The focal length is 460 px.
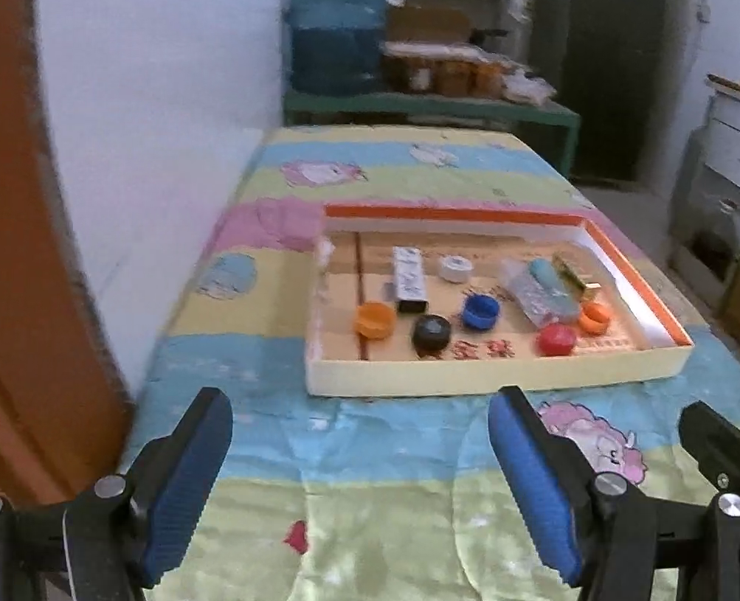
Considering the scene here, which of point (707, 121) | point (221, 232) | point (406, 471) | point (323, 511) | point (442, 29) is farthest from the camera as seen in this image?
point (707, 121)

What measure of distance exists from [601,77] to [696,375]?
2073 millimetres

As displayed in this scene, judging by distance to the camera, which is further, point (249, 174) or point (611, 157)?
point (611, 157)

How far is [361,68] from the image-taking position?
105.3 cm

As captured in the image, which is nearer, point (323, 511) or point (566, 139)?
point (323, 511)

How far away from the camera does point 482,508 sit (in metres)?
0.227

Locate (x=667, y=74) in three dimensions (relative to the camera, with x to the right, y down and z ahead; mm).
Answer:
(1586, -1166, 1792)

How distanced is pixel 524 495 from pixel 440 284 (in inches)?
12.22

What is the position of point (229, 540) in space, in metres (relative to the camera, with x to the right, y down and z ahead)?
(-0.071, 0.124, 0.201)

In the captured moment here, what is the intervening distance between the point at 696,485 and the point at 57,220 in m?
0.413

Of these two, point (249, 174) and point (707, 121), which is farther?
point (707, 121)

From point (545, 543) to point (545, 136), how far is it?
236.1cm

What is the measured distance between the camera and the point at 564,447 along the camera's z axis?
89 mm

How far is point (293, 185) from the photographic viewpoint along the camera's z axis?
580 millimetres

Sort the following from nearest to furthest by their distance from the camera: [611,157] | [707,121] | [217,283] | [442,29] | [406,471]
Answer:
[406,471], [217,283], [442,29], [707,121], [611,157]

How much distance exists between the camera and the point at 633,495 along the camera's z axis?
70 mm

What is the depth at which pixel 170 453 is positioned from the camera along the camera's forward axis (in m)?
0.085

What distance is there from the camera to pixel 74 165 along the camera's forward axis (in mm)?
201

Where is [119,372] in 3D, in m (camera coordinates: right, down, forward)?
(-0.163, 0.049, 0.263)

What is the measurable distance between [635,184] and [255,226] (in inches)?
94.92

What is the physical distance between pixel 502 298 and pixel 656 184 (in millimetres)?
2286

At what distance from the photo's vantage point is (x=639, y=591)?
0.160ft

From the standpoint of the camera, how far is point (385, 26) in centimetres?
102.6
